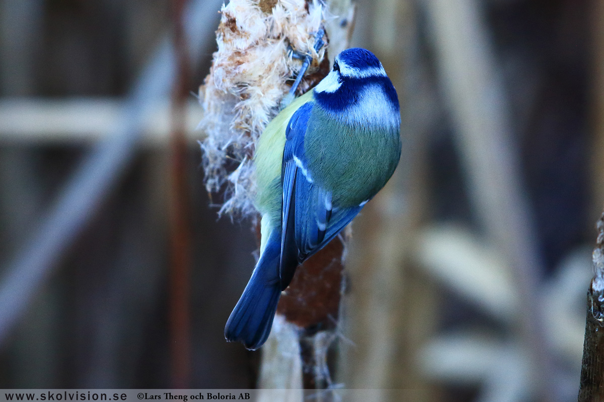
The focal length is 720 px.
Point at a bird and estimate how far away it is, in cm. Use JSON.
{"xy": [316, 178], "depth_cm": 25.2}
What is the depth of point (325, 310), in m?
0.27
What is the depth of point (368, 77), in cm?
22.8
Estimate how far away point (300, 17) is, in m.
0.24
